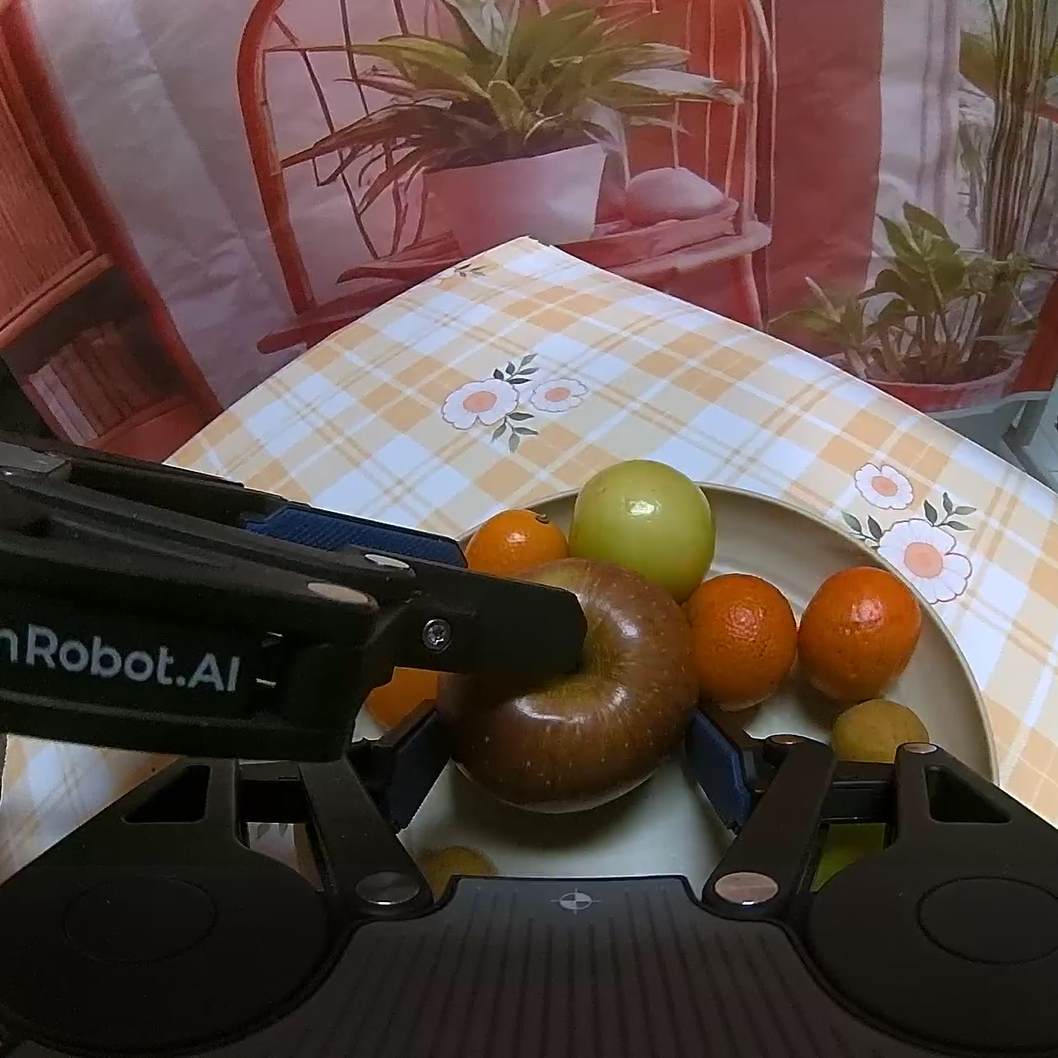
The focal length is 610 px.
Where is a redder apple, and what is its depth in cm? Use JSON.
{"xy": [571, 743], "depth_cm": 11.3}
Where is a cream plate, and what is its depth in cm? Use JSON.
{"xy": [661, 827], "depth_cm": 15.9}
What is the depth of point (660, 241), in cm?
46.5
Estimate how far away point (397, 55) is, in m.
0.306
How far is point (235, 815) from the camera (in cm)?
6.6
